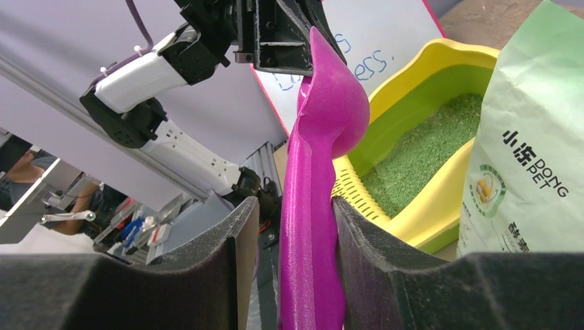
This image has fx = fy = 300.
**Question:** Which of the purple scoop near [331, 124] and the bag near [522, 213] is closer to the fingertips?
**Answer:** purple scoop

